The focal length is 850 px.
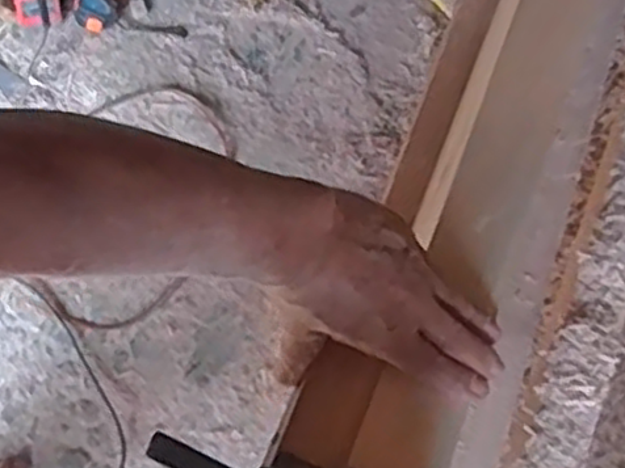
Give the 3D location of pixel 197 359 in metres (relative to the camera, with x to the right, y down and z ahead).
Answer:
(-0.181, 0.193, 1.317)

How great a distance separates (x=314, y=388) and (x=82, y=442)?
0.818m

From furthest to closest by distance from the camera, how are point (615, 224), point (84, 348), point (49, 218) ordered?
point (84, 348) → point (615, 224) → point (49, 218)

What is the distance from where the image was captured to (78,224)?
0.307 metres

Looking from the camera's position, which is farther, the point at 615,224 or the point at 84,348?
the point at 84,348

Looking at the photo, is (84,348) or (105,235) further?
(84,348)

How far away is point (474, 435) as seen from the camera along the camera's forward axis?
26.19 inches

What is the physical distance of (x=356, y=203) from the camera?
0.490 metres

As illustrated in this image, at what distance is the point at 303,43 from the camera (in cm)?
151.7

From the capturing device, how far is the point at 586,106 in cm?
77.9

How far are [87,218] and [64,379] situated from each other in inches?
40.70

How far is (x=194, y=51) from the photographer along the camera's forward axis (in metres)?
1.479

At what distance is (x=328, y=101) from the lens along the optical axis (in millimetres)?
1482

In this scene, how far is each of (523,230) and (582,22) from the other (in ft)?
0.544

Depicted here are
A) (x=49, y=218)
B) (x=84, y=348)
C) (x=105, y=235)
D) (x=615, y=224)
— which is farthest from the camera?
(x=84, y=348)

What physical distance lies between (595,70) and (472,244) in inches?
11.37

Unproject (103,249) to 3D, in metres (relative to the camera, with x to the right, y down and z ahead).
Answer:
(-0.083, 0.007, 0.330)

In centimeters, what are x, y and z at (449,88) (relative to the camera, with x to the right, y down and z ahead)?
(11.3, -12.6, 75.3)

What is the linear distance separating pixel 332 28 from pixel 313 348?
1.084m

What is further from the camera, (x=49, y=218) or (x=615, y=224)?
(x=615, y=224)

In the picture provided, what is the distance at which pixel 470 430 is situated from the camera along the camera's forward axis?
0.666 meters

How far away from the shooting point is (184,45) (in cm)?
147.7

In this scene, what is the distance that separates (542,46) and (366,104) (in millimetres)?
837
